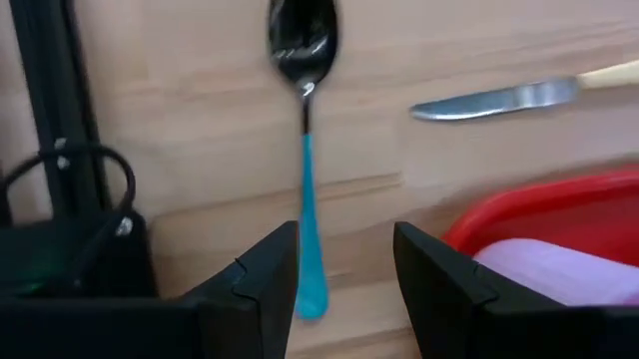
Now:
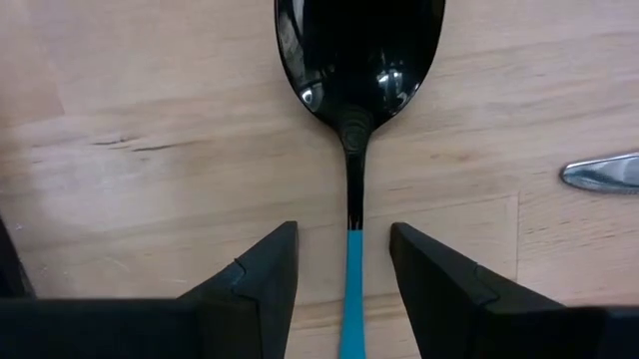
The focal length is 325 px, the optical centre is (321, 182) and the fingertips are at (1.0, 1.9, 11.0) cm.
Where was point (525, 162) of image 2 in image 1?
[393, 104]
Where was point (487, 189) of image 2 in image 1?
[375, 119]
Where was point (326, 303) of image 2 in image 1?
[289, 191]
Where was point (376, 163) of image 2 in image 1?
[319, 104]
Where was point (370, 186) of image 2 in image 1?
[316, 116]
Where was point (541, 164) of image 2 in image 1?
[400, 105]
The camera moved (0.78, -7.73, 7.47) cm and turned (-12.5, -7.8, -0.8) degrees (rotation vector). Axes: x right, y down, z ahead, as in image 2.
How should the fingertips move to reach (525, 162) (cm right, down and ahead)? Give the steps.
Same point in image 1: (393, 104)
Lens distortion: small
Corrected for the turn = (393, 104) rotated by (12.5, 7.8, 0.8) degrees = (451, 20)
Disparity in y = 20 - 162 = -142 px
Pixels from centre = 20 - 182 = -162 px
Depth = (focal length × move down - pixels from centre × move ahead) / disparity = (325 × (-7.73) - (-162) × 7.47) / (-142) = (-2512.25 - (-1210.14)) / (-142) = -1302.11 / (-142) = 9.2 cm
Right of the camera = (x - centre x) × depth / focal length = (525 - 321) × 9.2 / 325 = 5.8 cm
Down from the camera = (y - centre y) × depth / focal length = (162 - 182) × 9.2 / 325 = -0.6 cm
From the fingertips = (right, down, depth) - fingertips = (5.8, -0.6, 9.2) - (1.0, 1.9, 11.0) = (4.8, -2.5, -1.8) cm
Would the fingertips close on that exact spot? no
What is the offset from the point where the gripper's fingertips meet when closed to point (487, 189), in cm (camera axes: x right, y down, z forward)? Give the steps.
Same point in image 1: (375, 119)
Lens distortion: small
Corrected for the turn = (375, 119) rotated by (12.5, 7.8, 0.8) degrees = (429, 38)
Disparity in y = 38 - 189 = -151 px
Pixels from centre = 38 - 182 = -144 px
Depth = (focal length × move down - pixels from centre × move ahead) / disparity = (325 × (-7.73) - (-144) × 7.47) / (-151) = (-2512.25 - (-1075.68)) / (-151) = -1436.57 / (-151) = 9.5 cm
Right of the camera = (x - centre x) × depth / focal length = (487 - 321) × 9.5 / 325 = 4.9 cm
Down from the camera = (y - centre y) × depth / focal length = (189 - 182) × 9.5 / 325 = 0.2 cm
From the fingertips = (right, down, depth) - fingertips = (4.9, 0.2, 9.5) - (1.0, 1.9, 11.0) = (3.9, -1.7, -1.5) cm
Would the fingertips close on that exact spot? no
